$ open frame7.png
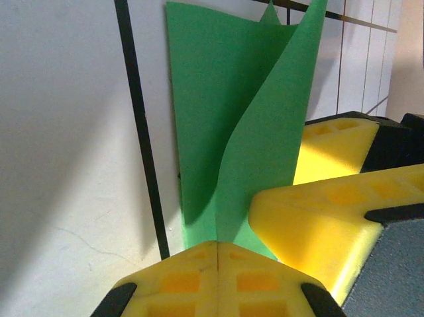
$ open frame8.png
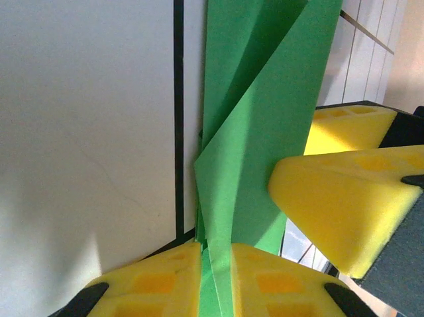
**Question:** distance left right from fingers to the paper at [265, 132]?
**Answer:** Right 18mm

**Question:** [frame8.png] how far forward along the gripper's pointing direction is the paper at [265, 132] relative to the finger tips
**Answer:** 20mm

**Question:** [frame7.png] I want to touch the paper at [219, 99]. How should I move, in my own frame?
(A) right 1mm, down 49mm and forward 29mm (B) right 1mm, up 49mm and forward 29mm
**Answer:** B

